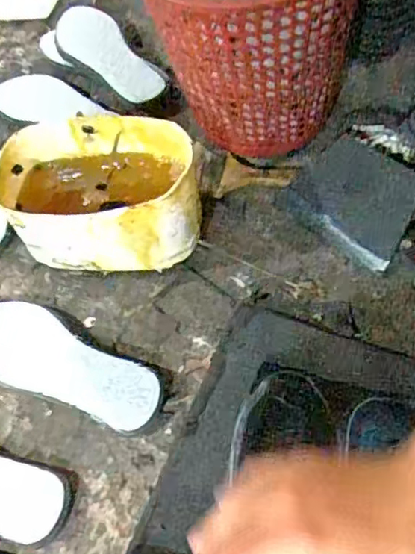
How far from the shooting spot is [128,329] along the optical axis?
63.7cm

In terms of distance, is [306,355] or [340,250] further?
[340,250]

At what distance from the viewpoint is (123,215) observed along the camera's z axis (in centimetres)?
55.7

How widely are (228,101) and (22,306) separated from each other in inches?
12.46

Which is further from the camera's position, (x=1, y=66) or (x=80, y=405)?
(x=1, y=66)

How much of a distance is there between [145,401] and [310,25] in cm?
39.4

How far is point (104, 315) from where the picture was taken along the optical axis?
2.114ft

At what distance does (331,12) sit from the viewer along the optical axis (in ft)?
1.813

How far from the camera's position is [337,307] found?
2.013ft

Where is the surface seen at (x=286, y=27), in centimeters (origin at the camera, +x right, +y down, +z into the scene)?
(7.4, -23.1, 53.7)

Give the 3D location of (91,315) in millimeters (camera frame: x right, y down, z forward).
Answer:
(-128, 43, 643)

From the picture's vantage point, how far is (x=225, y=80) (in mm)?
598

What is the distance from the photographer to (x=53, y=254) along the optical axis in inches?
24.89

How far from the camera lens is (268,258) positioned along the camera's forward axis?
657 millimetres

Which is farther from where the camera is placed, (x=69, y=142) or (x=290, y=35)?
(x=69, y=142)

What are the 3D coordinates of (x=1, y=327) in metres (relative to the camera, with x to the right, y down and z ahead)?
(-0.223, 0.055, 0.633)

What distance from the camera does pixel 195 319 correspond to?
2.054 ft

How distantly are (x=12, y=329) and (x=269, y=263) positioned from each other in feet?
0.950

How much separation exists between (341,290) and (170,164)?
0.230m

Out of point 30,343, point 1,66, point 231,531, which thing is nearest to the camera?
point 231,531

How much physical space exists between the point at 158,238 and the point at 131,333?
0.113 metres

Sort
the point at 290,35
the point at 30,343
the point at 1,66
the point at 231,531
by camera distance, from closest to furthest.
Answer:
the point at 231,531
the point at 290,35
the point at 30,343
the point at 1,66

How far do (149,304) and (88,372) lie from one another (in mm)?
104
